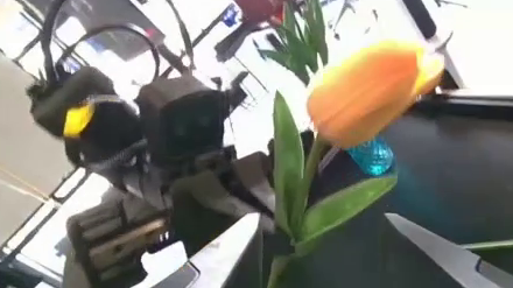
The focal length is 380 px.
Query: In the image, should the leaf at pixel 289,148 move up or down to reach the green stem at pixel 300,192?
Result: down
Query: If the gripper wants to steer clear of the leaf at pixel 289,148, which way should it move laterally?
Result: right
